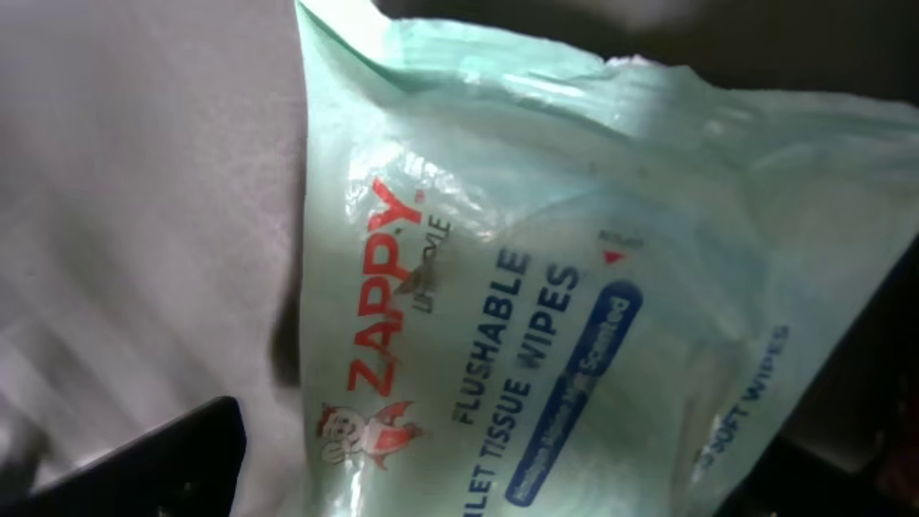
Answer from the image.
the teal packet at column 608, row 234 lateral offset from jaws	0.02 m to the right.
